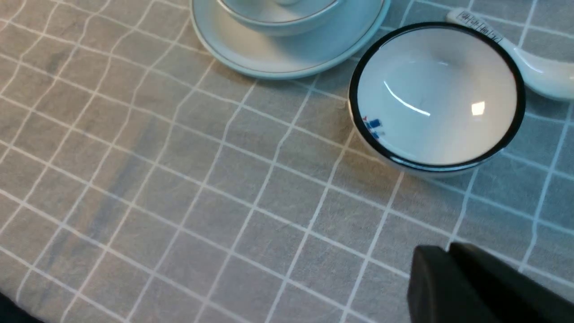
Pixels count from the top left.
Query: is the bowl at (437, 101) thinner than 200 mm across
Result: Yes.
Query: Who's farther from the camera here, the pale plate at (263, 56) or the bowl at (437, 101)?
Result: The pale plate.
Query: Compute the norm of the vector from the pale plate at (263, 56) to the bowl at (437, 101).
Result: 15.1 cm.
